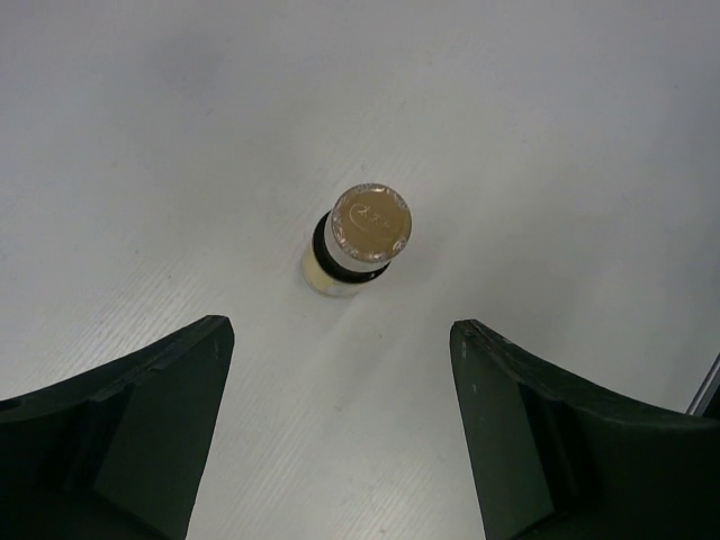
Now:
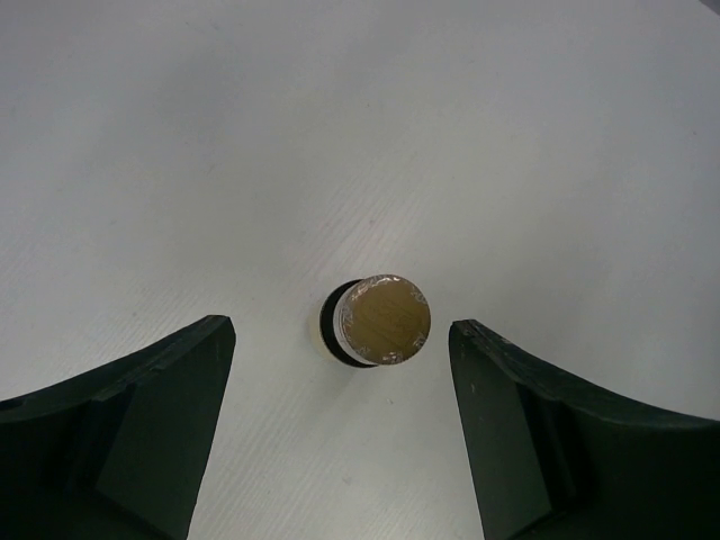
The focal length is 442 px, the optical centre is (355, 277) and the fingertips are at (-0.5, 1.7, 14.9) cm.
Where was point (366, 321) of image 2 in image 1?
[353, 224]
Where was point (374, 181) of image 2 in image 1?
[365, 128]
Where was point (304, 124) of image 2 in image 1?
[296, 73]
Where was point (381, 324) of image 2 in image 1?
[367, 227]
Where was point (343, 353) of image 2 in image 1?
[334, 266]
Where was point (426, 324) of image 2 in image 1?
[408, 229]
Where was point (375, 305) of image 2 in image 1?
[361, 210]
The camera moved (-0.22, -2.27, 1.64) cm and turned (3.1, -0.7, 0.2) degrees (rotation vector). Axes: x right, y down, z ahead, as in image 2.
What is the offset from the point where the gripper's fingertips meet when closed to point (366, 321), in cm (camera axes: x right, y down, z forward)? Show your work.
In image 1: (353, 224)
Lens distortion: small
Corrected for the turn = (353, 224) rotated by (-3.1, 0.7, -0.2) degrees = (358, 248)
Shift in y = 248 - 321 = -73 px
Pixels from centre = 248 - 277 = -29 px
Depth = (focal length * move down - pixels from centre * move ahead) / shift = (442 * (-2.27) - (-29) * 1.64) / (-73) = (-1003.34 - (-47.56)) / (-73) = -955.78 / (-73) = 13.1 cm
Right of the camera = (x - centre x) * depth / focal length = (366 - 355) * 13.1 / 442 = 0.3 cm
Down from the camera = (y - centre y) * depth / focal length = (321 - 277) * 13.1 / 442 = 1.3 cm
Offset = (right, down, depth) - fingertips = (0.3, 1.3, 13.1) - (-0.5, 1.7, 14.9) = (0.8, -0.4, -1.8) cm
Between the fingers? maybe
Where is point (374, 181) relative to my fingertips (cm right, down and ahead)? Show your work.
In image 1: (365, 128)
Lens distortion: small
Corrected for the turn = (365, 128) rotated by (-3.1, 0.7, -0.2) degrees = (370, 154)
Shift in y = 154 - 181 = -27 px
Pixels from centre = 154 - 277 = -123 px
Depth = (focal length * move down - pixels from centre * move ahead) / shift = (442 * (-2.27) - (-123) * 1.64) / (-27) = (-1003.34 - (-201.72)) / (-27) = -801.62 / (-27) = 29.7 cm
Right of the camera = (x - centre x) * depth / focal length = (374 - 355) * 29.7 / 442 = 1.3 cm
Down from the camera = (y - centre y) * depth / focal length = (181 - 277) * 29.7 / 442 = -6.5 cm
Offset = (right, down, depth) - fingertips = (1.3, -6.5, 29.7) - (-0.5, 1.7, 14.9) = (1.8, -8.2, 14.8) cm
Between the fingers? no
